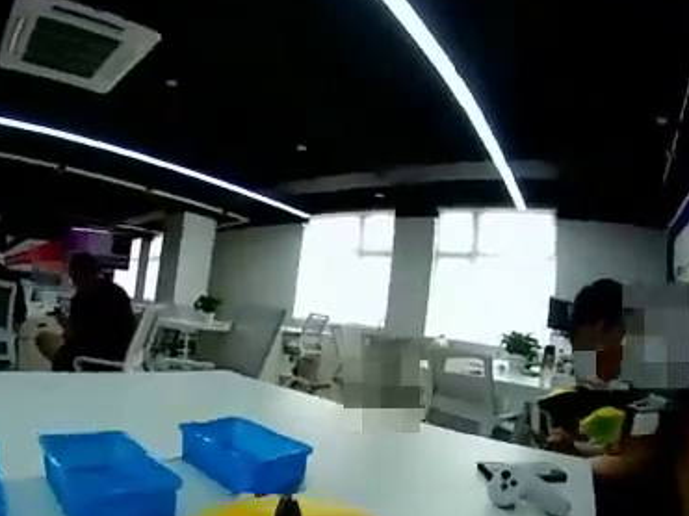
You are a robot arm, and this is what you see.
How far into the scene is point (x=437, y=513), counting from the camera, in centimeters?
about 42.1 centimeters

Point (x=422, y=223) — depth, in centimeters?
about 529.5 centimeters

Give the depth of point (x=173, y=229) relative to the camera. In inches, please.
about 233.2 inches

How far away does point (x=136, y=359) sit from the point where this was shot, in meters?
about 1.973 meters

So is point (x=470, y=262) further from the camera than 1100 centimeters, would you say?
no

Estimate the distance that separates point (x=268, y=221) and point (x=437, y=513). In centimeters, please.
about 609.6 centimeters

